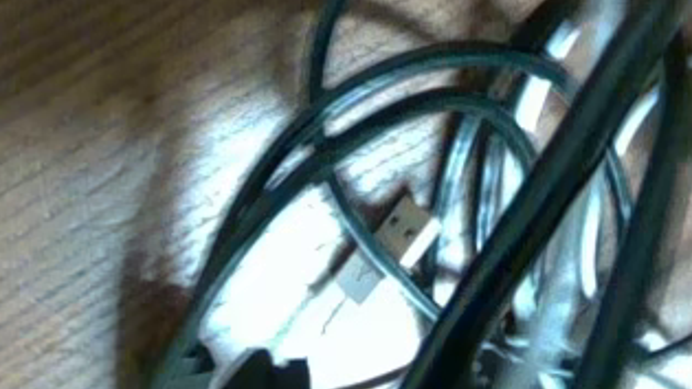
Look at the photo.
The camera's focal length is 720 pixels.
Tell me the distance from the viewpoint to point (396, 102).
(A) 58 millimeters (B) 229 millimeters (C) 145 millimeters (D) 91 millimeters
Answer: C
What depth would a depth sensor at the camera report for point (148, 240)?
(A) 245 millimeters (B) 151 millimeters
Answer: B
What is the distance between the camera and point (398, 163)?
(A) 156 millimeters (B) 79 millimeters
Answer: A
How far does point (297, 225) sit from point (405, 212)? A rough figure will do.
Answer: 24 millimeters
